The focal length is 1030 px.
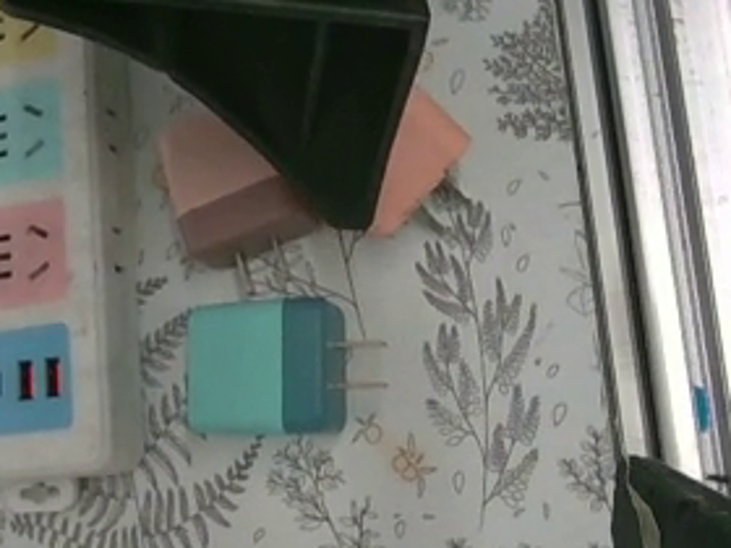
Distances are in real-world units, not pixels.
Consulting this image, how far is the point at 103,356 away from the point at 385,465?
3.79 inches

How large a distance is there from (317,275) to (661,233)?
0.355ft

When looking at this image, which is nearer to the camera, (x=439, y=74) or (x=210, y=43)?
(x=210, y=43)

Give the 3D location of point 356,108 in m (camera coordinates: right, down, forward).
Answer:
(-0.003, -0.042, 0.268)

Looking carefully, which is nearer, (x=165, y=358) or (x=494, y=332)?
(x=494, y=332)

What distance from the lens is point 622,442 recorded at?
0.31 m

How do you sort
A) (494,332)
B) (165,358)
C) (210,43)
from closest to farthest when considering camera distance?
(210,43) < (494,332) < (165,358)

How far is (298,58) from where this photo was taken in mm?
257

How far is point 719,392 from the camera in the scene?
307 mm

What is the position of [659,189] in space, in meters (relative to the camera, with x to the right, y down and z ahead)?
(0.089, -0.025, 0.322)

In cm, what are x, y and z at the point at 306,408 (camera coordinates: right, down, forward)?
(-1.8, 4.0, 30.5)

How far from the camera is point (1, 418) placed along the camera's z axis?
322 mm

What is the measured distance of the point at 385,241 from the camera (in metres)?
0.34

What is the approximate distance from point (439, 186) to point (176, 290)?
0.10 m

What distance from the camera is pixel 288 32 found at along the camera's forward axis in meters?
0.25

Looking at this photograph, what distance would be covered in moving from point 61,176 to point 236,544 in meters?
0.13

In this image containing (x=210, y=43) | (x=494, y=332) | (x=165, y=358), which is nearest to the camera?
(x=210, y=43)

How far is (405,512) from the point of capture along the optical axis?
31.9 centimetres

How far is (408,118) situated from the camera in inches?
12.48

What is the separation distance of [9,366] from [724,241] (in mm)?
227

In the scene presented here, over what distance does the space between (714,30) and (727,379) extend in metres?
0.11

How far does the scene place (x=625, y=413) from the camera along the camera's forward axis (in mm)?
311

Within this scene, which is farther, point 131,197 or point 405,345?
point 131,197
